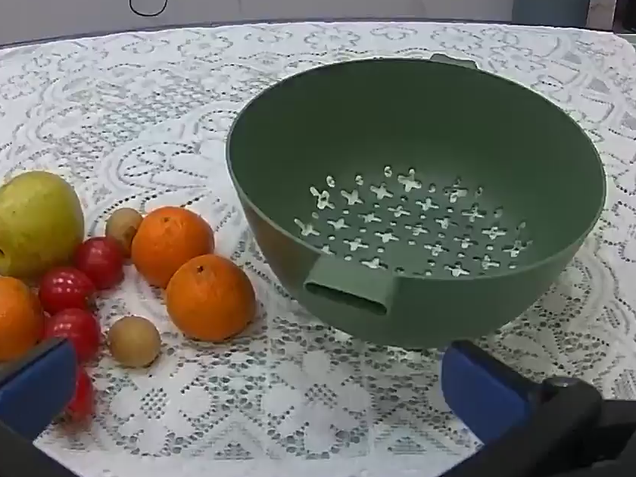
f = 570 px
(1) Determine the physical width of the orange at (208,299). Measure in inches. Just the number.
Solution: 1.7
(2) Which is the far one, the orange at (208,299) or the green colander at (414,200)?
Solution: green colander
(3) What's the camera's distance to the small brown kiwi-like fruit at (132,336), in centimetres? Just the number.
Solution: 26.6
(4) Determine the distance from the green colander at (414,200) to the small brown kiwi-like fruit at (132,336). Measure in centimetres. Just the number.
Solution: 20.0
